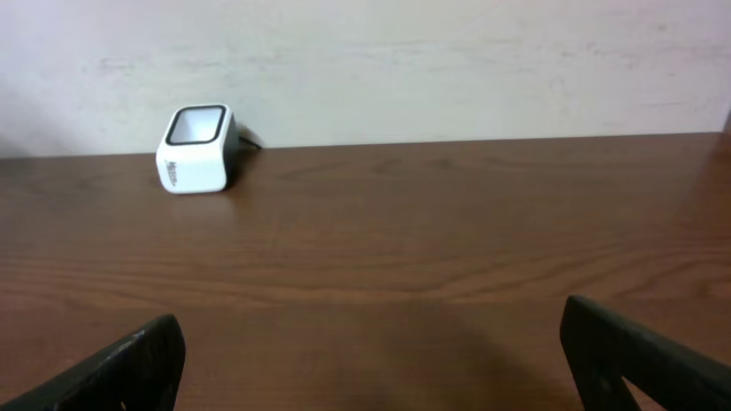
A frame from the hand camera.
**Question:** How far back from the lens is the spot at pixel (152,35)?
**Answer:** roughly 531mm

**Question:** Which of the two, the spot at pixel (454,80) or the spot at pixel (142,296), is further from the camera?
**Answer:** the spot at pixel (454,80)

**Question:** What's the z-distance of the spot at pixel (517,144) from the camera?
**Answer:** roughly 581mm

